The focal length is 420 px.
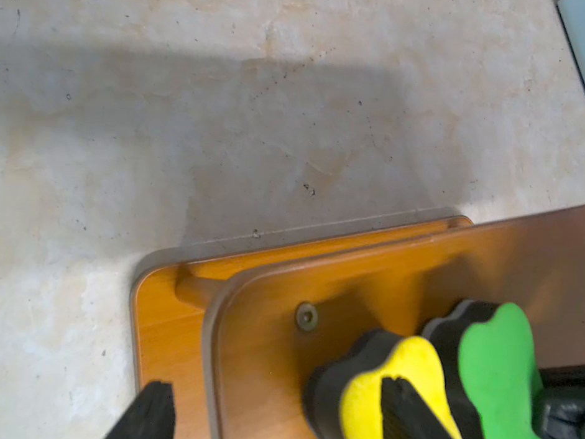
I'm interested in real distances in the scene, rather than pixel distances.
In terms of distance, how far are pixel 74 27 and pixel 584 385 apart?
29.4 centimetres

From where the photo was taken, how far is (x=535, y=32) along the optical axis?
50.2 cm

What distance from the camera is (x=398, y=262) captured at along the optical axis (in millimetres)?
154

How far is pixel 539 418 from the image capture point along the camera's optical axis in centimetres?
14.3

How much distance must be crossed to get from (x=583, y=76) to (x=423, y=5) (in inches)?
11.32

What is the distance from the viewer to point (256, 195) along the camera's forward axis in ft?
0.954

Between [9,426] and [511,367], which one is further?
[9,426]

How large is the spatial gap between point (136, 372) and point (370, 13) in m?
0.323

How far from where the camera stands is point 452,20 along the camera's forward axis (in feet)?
1.385

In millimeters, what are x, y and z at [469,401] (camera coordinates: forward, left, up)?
(136, -54, -51)

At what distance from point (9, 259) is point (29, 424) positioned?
0.254 feet

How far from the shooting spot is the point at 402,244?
0.156 meters

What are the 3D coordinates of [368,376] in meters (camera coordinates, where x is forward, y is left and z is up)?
(0.120, -0.021, -0.039)

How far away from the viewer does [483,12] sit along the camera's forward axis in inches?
17.75

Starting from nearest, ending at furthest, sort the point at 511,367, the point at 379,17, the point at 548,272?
the point at 511,367, the point at 548,272, the point at 379,17

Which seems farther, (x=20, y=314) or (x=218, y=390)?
(x=20, y=314)

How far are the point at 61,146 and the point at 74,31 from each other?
68mm

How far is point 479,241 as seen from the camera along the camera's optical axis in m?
0.177

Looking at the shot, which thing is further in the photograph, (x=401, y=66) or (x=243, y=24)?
(x=401, y=66)

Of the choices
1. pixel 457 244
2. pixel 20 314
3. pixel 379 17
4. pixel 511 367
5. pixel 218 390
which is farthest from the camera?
pixel 379 17

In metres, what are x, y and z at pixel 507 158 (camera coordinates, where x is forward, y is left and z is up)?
(0.443, -0.228, 0.063)

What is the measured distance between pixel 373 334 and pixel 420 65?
31.9 cm

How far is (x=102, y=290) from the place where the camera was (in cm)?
23.9
